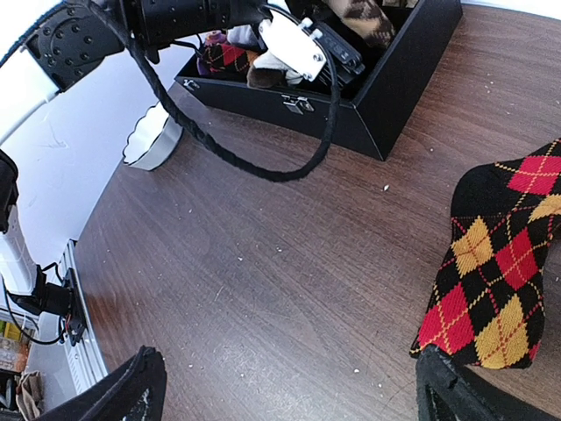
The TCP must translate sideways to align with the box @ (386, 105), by 8 cm to the right.
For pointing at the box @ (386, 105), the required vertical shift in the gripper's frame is up.
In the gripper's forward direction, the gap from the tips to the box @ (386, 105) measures 18 cm.
